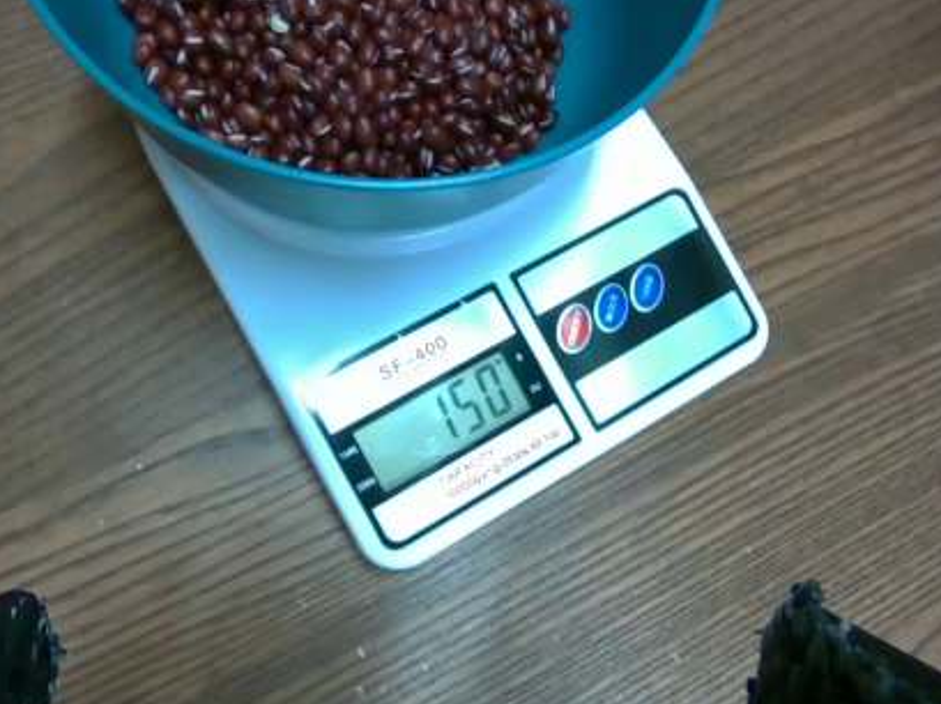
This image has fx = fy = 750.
<question>the display at (440, 424), width</question>
<answer>2.1 centimetres</answer>
<question>So how long's the display at (440, 424)?
Options: 5.1 centimetres | 9.9 centimetres | 19.3 centimetres</question>
<answer>5.1 centimetres</answer>
<question>How far away from the viewer does the display at (440, 424) sit?
Options: 48.6 centimetres | 22.3 centimetres</question>
<answer>22.3 centimetres</answer>
